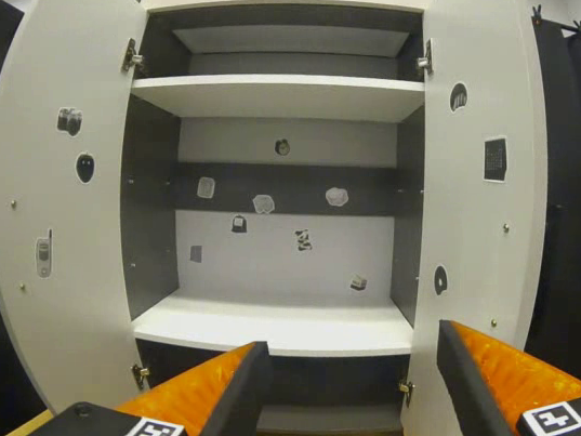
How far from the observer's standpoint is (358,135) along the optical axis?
2.552 ft

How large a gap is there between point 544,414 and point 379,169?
0.763 metres

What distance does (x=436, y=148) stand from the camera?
430 millimetres

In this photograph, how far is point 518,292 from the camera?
0.752 feet

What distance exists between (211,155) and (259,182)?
13.6 centimetres

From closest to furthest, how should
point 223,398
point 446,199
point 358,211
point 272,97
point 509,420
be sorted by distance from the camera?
point 509,420
point 223,398
point 446,199
point 272,97
point 358,211

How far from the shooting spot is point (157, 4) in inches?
17.40

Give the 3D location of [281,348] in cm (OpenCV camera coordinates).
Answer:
(-2.0, 23.6, 51.6)

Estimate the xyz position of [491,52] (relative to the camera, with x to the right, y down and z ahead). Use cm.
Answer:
(19.0, -18.2, 25.7)

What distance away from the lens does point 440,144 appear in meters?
0.414

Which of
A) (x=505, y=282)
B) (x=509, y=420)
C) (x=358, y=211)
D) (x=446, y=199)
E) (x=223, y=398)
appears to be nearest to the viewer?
(x=509, y=420)

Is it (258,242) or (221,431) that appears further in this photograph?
(258,242)

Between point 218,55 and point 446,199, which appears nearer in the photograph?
point 446,199

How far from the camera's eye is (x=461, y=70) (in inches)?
13.09

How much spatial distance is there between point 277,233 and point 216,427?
72.7 cm

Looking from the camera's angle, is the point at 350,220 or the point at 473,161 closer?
the point at 473,161

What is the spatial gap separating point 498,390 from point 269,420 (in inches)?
25.97

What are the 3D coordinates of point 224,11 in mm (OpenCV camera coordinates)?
(-128, -389, 483)

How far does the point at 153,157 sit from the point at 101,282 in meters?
0.308

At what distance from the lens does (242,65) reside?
739mm

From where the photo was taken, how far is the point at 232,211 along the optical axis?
80.7cm

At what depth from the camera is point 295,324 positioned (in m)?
0.629

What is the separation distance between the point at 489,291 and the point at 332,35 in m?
0.600
